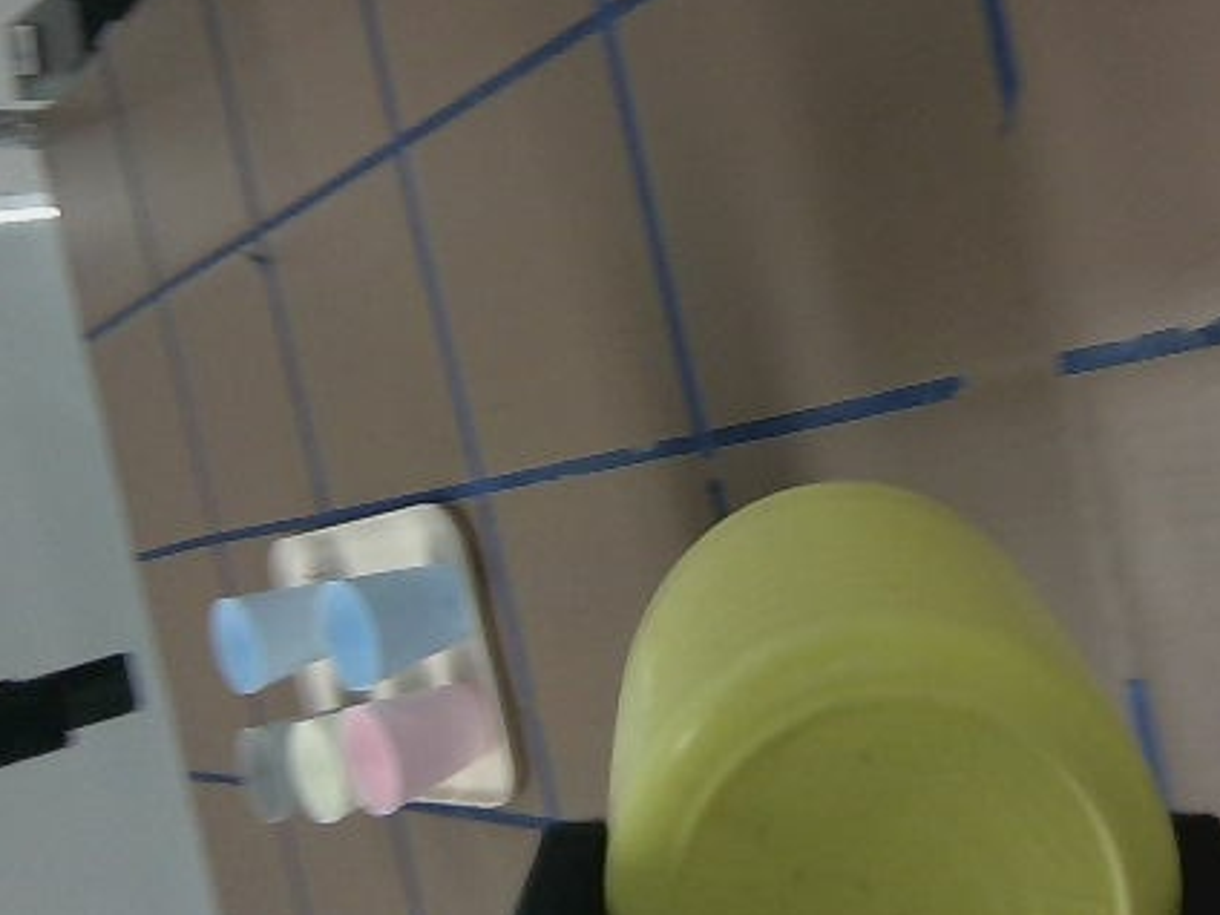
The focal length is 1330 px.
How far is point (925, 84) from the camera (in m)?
0.584
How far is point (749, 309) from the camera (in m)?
0.689
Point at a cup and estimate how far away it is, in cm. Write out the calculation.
Pixel: (387, 620)
Endpoints: (325, 646), (464, 583)
Apparent span = √((464 − 325)² + (646 − 583)²) = 153 px
True span ≈ 9.9 cm
Depth = focal length × true span / apparent span = 1330 × 9.9 / 153 = 86.1 cm
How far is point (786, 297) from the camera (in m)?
0.668
